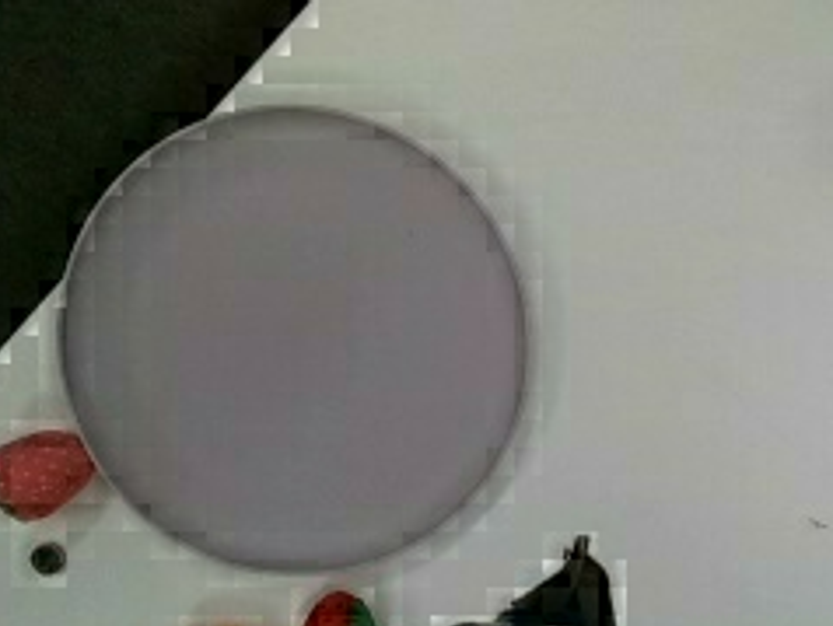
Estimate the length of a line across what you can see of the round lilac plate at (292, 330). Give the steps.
Actual size ≈ 22.8 cm
Opposite edges: (294, 106), (294, 568)
Size in pixels = 568 − 106 = 462 px
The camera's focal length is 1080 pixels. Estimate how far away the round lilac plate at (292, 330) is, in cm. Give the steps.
Distance = focal length × actual size ÷ size in pixels = 1080 × 22.8 ÷ 462 = 53.3 cm
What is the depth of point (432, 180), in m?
0.54
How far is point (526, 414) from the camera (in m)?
0.56
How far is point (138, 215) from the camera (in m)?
0.52
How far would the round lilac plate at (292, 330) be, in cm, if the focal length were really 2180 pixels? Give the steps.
Distance = focal length × actual size ÷ size in pixels = 2180 × 22.8 ÷ 462 = 107.6 cm
